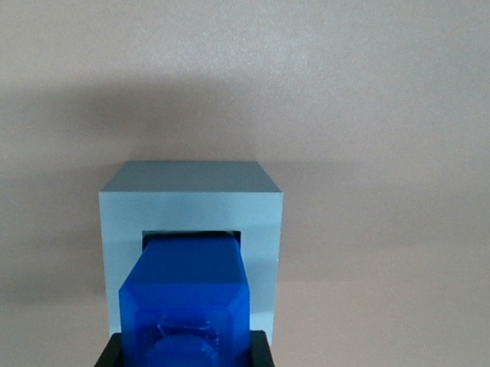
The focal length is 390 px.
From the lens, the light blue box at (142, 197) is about 191 mm away.
